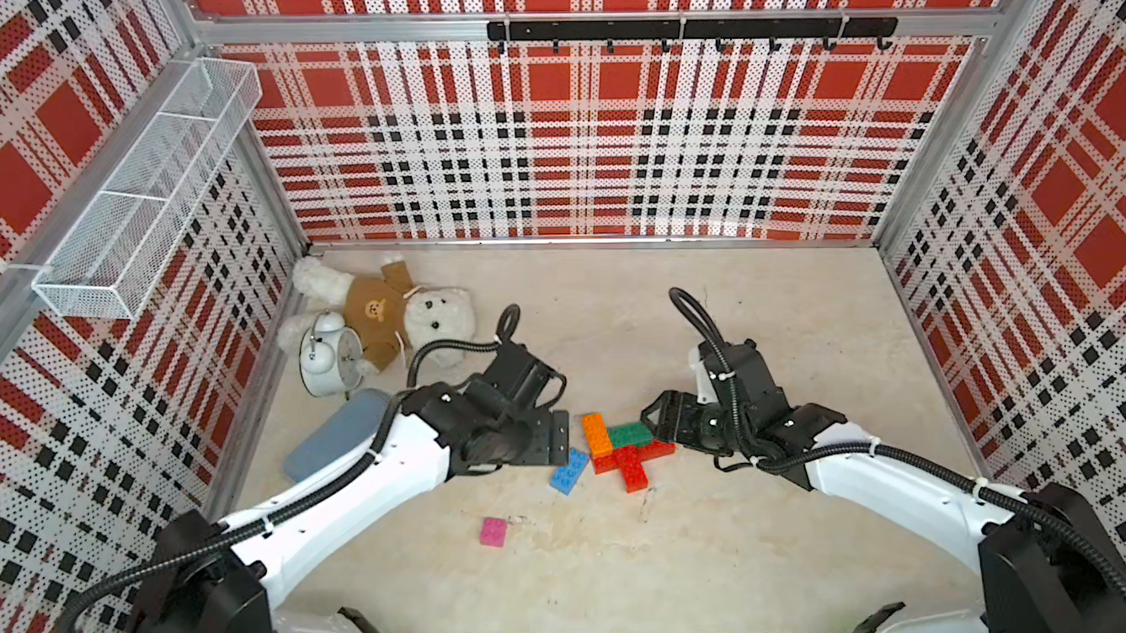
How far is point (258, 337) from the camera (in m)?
1.14
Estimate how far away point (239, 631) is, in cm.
39.9
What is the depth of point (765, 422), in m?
0.68
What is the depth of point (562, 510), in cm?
89.5
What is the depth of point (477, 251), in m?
1.29
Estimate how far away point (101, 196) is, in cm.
69.8
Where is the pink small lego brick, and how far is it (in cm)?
(493, 529), 86.2 cm
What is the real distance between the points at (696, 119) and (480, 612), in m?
0.84
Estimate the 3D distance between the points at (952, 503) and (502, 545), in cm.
57.7
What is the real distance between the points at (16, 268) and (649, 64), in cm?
85.5
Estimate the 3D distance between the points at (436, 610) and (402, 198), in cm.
74.2
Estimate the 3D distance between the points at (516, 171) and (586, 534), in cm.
65.6
